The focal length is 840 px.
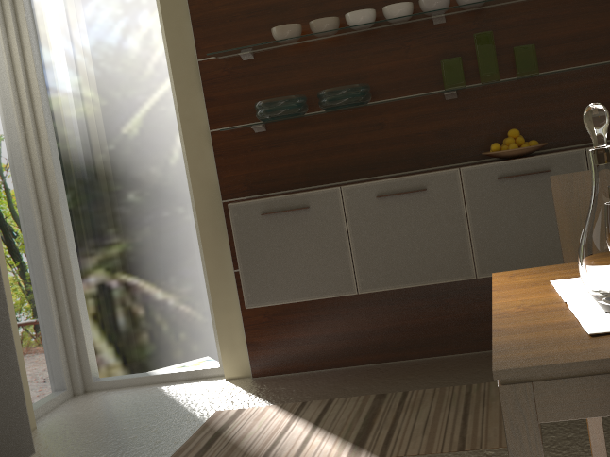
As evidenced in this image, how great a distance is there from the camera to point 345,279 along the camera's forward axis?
4354 mm

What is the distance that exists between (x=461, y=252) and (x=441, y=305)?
1.66 ft

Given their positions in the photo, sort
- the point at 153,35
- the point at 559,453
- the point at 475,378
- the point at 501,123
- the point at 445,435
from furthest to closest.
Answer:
1. the point at 153,35
2. the point at 501,123
3. the point at 475,378
4. the point at 445,435
5. the point at 559,453

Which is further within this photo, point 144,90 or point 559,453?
point 144,90

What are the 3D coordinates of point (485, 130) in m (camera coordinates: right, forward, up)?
(0.97, 4.44, 0.52)

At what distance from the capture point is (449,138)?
449cm

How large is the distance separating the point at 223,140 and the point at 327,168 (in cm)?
62

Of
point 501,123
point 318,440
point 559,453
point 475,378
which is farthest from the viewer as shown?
point 501,123

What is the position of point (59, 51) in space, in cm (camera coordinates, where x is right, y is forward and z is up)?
(-148, 510, 107)

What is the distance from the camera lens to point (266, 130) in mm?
4709

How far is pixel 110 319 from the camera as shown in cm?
522

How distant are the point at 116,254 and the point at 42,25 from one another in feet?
4.76

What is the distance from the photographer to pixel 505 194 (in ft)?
13.5

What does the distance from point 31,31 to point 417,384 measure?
311 cm

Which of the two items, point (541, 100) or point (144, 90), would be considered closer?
point (541, 100)

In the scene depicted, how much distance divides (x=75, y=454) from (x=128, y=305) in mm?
1277

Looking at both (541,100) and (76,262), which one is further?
(76,262)

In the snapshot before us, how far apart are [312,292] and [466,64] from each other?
4.81 ft

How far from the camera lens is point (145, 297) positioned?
5.16m

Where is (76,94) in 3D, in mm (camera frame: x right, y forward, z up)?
(-1379, 5104, 808)

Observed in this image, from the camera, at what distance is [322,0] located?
4.55 m

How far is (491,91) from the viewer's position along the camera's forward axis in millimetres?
4412

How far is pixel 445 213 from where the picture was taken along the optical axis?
165 inches
